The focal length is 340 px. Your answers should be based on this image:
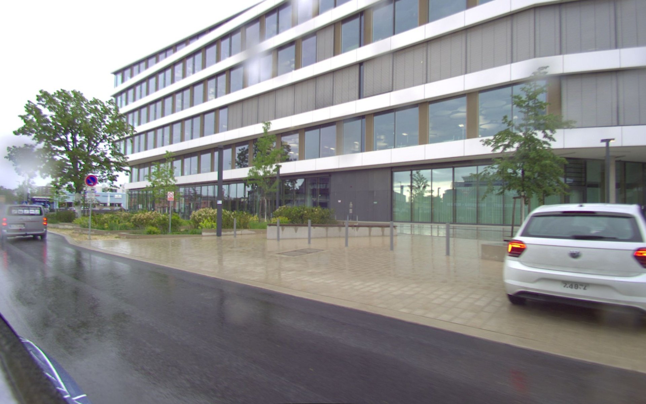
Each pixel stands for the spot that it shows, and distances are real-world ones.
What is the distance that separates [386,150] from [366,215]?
231 inches

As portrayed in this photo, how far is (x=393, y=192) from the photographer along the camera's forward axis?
2729cm

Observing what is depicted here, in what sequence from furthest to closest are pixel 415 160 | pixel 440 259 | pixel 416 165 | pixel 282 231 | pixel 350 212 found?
1. pixel 350 212
2. pixel 416 165
3. pixel 415 160
4. pixel 282 231
5. pixel 440 259

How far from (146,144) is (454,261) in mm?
55374

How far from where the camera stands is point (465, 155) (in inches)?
866

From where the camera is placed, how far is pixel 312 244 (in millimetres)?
13335

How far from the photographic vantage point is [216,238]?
57.0 feet

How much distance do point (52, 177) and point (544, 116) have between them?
47727 mm

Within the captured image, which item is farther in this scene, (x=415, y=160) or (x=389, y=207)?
(x=389, y=207)

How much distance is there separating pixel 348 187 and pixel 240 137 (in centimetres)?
1445

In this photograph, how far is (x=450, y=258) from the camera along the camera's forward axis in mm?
9394

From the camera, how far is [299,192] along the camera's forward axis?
59856 millimetres

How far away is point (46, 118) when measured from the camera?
34.0m

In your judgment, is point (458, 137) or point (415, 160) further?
point (415, 160)

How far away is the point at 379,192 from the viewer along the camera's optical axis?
28138mm

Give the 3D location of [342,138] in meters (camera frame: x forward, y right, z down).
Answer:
(29.60, 2.11, -5.30)

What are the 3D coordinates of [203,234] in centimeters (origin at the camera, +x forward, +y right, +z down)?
(1744, -595, 167)

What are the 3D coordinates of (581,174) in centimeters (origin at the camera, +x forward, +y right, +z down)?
(2298, 1802, -177)

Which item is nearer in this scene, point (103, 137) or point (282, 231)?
point (282, 231)

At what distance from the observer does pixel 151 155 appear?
50.9 meters

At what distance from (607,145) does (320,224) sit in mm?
16226

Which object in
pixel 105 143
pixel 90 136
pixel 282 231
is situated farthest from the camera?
pixel 105 143

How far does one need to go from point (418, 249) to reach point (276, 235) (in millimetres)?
6521
